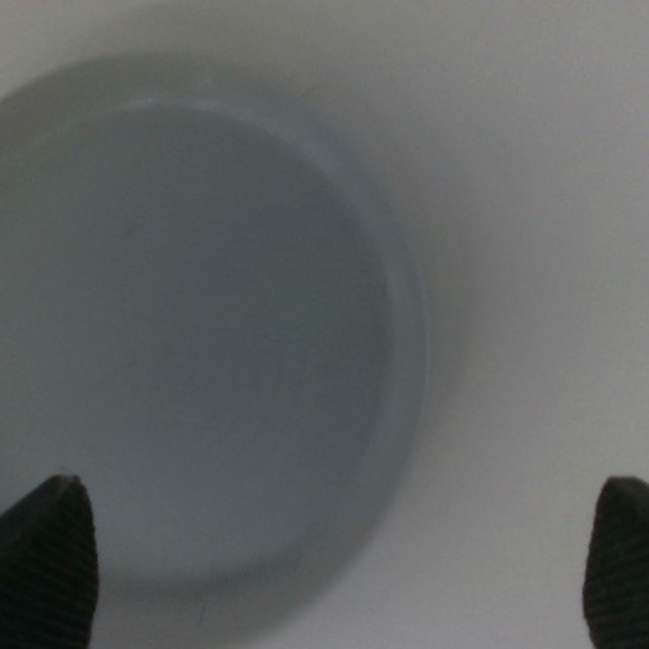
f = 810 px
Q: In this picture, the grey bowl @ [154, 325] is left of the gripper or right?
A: left
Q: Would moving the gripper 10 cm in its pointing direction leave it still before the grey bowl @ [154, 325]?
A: yes
